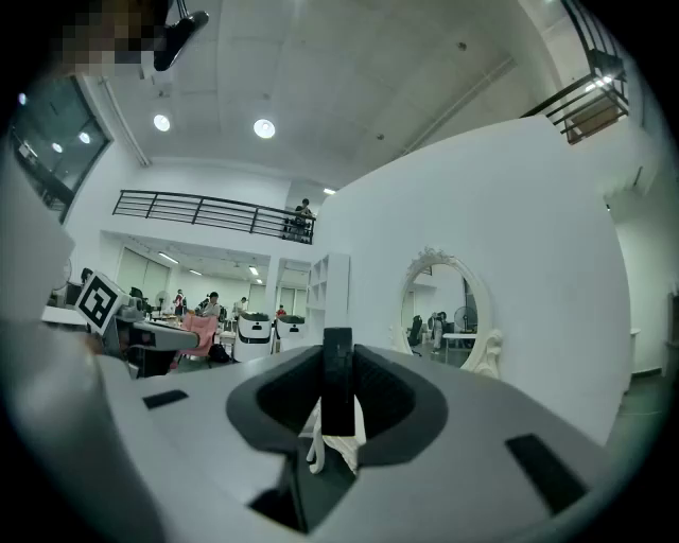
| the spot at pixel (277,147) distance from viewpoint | 3.8 meters |
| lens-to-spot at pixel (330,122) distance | 3.4 meters |
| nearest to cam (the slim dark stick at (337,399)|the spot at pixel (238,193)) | the slim dark stick at (337,399) |
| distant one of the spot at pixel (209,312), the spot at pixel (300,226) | the spot at pixel (300,226) |
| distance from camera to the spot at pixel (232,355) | 2.4 meters |
